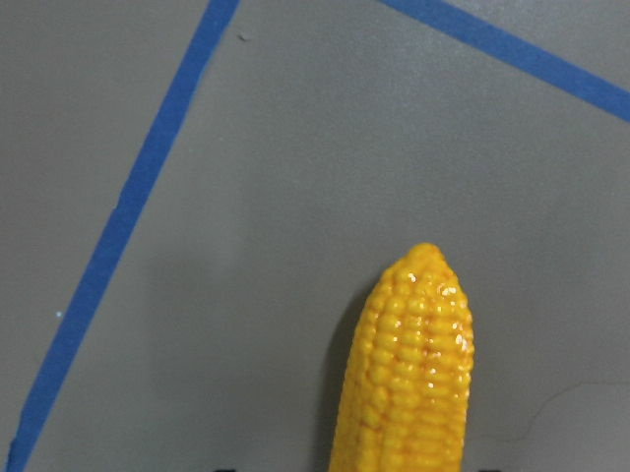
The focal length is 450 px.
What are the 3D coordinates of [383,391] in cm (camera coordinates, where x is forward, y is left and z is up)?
(13.8, -2.1, -4.8)

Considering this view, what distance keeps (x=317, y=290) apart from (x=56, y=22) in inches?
5.42

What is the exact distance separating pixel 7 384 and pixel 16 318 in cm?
2.7

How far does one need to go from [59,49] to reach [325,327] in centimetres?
14.2

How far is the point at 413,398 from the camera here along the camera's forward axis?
5.40 inches

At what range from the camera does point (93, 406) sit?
17.4 centimetres

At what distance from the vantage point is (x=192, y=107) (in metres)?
0.168

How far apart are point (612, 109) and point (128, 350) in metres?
0.204

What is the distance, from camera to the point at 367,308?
0.149 metres

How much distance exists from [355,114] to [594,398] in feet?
0.470

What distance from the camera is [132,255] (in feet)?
0.560

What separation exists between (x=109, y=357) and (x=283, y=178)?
3.74 inches

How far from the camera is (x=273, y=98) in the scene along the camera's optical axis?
168 millimetres

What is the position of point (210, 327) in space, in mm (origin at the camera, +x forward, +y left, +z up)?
(173, 40, -36)

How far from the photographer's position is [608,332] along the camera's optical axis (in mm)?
174

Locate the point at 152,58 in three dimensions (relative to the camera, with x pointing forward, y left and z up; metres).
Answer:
(0.166, 0.060, 0.065)

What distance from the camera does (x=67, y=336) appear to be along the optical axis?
6.78 inches

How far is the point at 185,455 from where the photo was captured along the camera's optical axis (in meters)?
0.176
